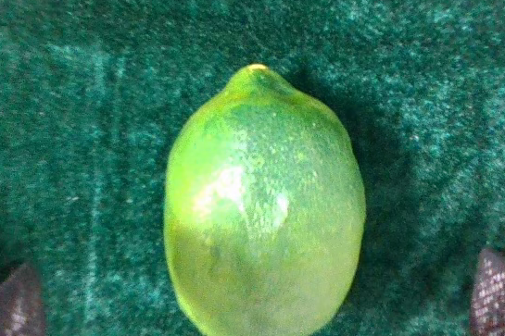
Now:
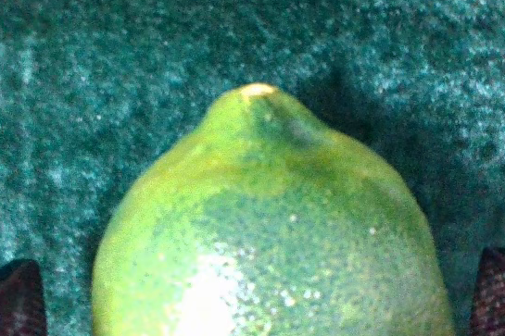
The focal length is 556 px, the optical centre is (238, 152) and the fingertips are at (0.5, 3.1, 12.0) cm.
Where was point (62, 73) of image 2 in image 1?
[141, 71]
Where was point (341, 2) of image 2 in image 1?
[304, 29]
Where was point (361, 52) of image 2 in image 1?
[317, 57]
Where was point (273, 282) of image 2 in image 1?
[265, 142]
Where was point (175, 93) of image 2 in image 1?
[207, 83]
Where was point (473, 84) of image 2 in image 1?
[383, 76]
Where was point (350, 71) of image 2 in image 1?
[311, 69]
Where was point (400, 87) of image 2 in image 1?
[341, 78]
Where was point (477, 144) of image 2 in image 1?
[389, 114]
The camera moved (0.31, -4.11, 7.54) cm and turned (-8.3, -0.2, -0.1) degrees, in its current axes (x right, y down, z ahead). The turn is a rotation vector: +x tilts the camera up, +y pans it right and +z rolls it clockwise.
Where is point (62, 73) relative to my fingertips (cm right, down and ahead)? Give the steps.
Match in image 1: (141, 71)
Lens distortion: small
Without the rotation = (141, 71) rotated by (8.3, 0.2, 0.1) degrees = (140, -14)
Parallax in y = -14 − 73 = -87 px
Pixels from centre = -14 − 152 = -166 px
Depth = (focal length × move down − pixels from centre × move ahead) / parallax = (556 × (-4.11) − (-166) × 7.54) / (-87) = (-2285.16 − (-1251.64)) / (-87) = -1033.52 / (-87) = 11.9 cm
Right of the camera = (x − centre x) × depth / focal length = (62 − 238) × 11.9 / 556 = -3.8 cm
Down from the camera = (y − centre y) × depth / focal length = (73 − 152) × 11.9 / 556 = -1.7 cm
From the fingertips = (right, down, depth) − fingertips = (-3.8, -1.7, 11.9) − (0.5, 3.1, 12.0) = (-4.3, -4.8, -0.1) cm
Between the fingers? no
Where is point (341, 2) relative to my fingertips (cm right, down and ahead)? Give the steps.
Match in image 1: (304, 29)
Lens distortion: small
Without the rotation = (304, 29) rotated by (8.3, 0.2, 0.1) degrees = (309, -59)
Parallax in y = -59 − 2 = -61 px
Pixels from centre = -59 − 152 = -211 px
Depth = (focal length × move down − pixels from centre × move ahead) / parallax = (556 × (-4.11) − (-211) × 7.54) / (-61) = (-2285.16 − (-1590.94)) / (-61) = -694.22 / (-61) = 11.4 cm
Right of the camera = (x − centre x) × depth / focal length = (341 − 238) × 11.4 / 556 = 2.1 cm
Down from the camera = (y − centre y) × depth / focal length = (2 − 152) × 11.4 / 556 = -3.1 cm
From the fingertips = (right, down, depth) − fingertips = (2.1, -3.1, 11.4) − (0.5, 3.1, 12.0) = (1.6, -6.2, -0.6) cm
Between the fingers? no
